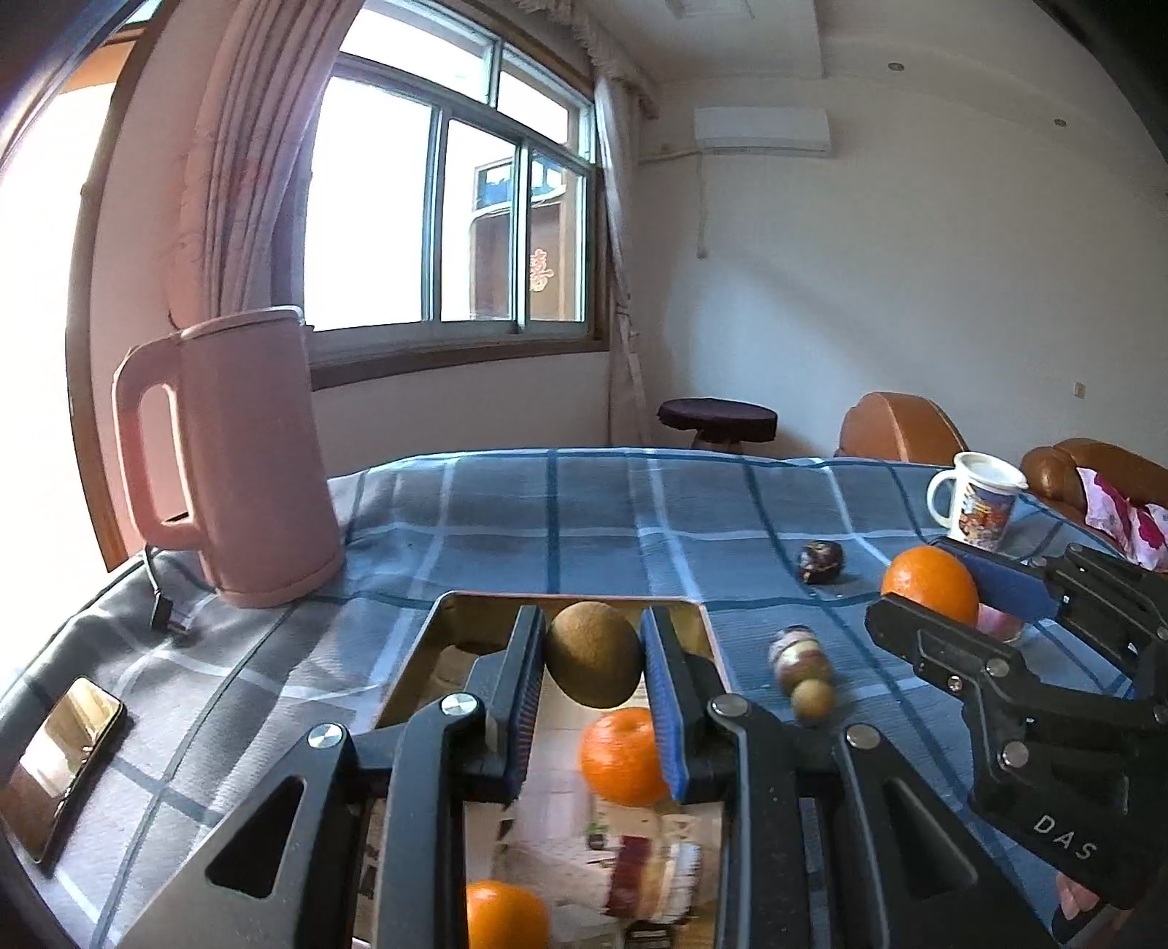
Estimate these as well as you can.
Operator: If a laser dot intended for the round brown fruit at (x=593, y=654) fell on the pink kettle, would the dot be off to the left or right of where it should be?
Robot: left
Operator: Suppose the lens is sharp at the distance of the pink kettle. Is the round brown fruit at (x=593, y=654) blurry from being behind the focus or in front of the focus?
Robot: in front of the focus
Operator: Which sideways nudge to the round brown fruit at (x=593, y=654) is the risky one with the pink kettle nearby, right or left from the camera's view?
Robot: left
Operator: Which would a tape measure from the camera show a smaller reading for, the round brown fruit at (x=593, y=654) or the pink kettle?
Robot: the round brown fruit
